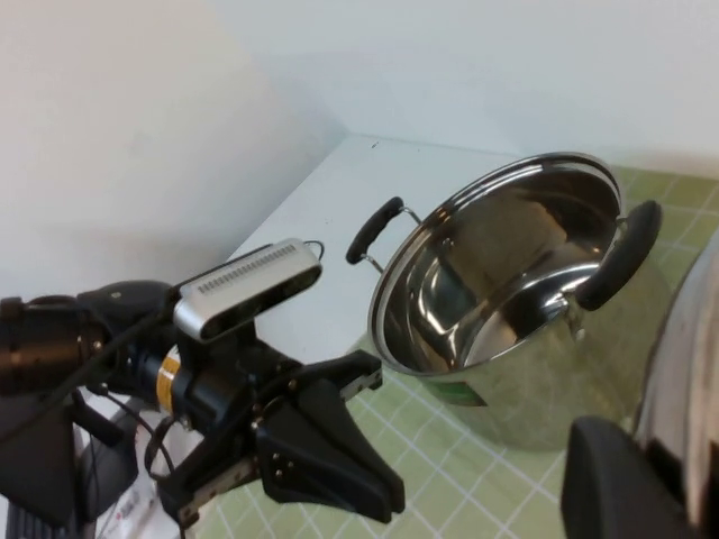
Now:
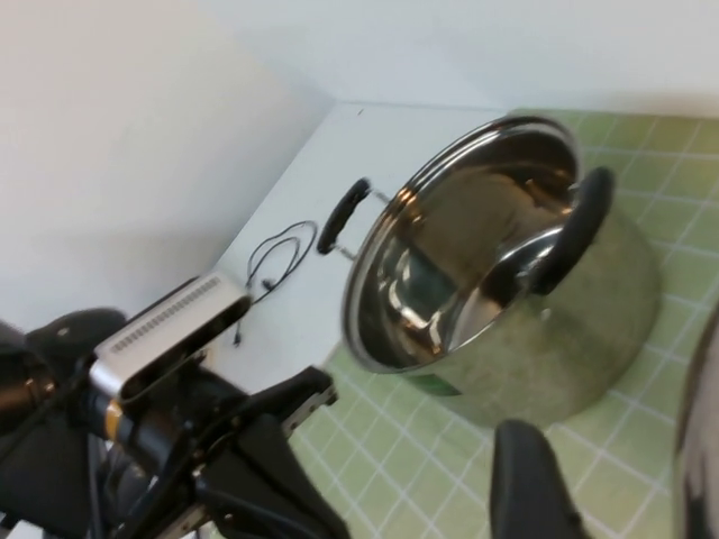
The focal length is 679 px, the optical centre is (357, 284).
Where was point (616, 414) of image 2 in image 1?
hidden
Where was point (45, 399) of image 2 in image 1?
[92, 355]
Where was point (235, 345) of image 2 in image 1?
hidden
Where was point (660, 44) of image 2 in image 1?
[694, 104]
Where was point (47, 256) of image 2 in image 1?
[43, 246]
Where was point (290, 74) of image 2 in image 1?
[309, 99]
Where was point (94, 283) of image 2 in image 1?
[86, 279]
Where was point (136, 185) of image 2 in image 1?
[142, 187]
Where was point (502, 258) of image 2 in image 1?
[526, 286]
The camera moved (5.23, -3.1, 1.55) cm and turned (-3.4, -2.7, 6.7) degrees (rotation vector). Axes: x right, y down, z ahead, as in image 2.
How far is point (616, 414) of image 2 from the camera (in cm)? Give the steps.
Same point in image 1: hidden, so can't triangulate
Estimated depth ≈ 47.8 cm
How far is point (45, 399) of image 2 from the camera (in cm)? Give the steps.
Same point in image 1: (92, 355)
Lens distortion: small
Corrected for the turn = (92, 355) rotated by (3.4, 2.7, -6.7) degrees = (137, 342)
Parallax in x = 137 - 45 = 92 px
Pixels from centre = 137 - 357 = -220 px
Depth = (focal length × move right - pixels from centre × move ahead) / parallax = (679 × 5.23 - (-220) × 1.55) / 92 = (3551.17 - (-341)) / 92 = 3892.17 / 92 = 42.3 cm
